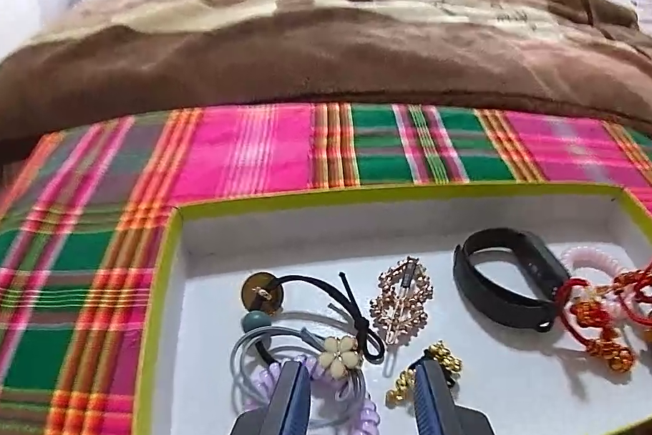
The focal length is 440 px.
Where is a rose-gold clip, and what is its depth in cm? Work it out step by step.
Position in the image: (404, 299)
Opposite edges: (381, 272), (421, 329)
Apparent size = √((421 − 381)² + (329 − 272)²) = 70 px
Actual size ≈ 3.6 cm
Distance from the camera = focal length × actual size ÷ apparent size = 440 × 3.6 ÷ 70 = 22.6 cm
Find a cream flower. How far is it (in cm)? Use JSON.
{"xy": [339, 351], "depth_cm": 16.9}
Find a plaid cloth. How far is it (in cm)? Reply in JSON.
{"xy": [49, 332], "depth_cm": 18.5}
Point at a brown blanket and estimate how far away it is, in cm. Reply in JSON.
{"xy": [336, 44], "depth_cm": 65.4}
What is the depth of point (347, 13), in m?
0.752
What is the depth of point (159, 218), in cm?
25.2
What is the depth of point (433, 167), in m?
0.305
